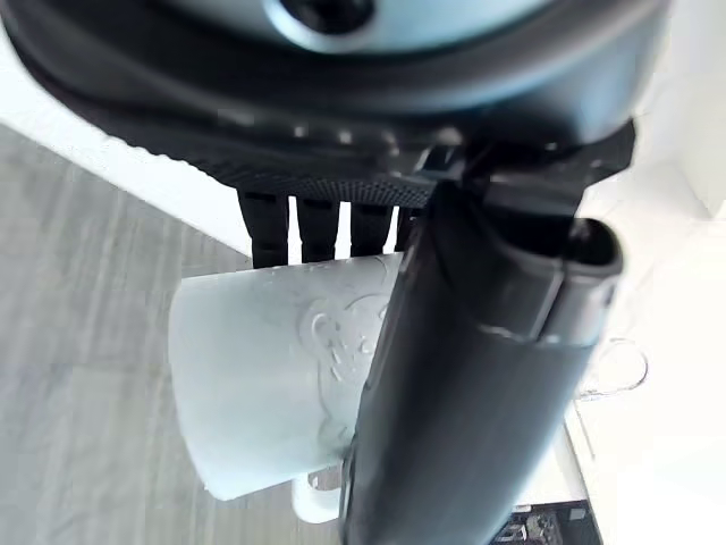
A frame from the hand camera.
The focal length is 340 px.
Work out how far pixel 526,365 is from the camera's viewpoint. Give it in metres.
~0.057 metres
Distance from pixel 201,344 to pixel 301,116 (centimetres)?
~7.2 centimetres
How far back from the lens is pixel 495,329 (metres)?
~0.055 metres
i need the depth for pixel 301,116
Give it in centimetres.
~5.2 centimetres
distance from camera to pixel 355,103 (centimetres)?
~5.0 centimetres
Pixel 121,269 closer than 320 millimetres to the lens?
No
